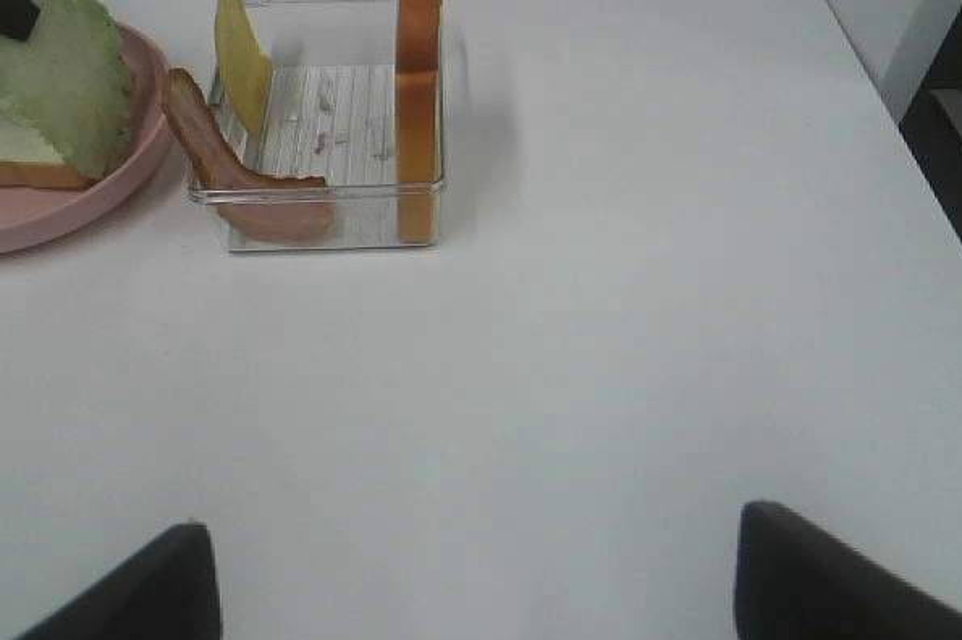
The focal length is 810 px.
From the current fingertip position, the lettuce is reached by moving 0.216 metres to the left, 0.053 metres up and 0.381 metres forward.
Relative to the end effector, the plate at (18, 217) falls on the left.
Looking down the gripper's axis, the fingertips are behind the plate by 0.369 metres.
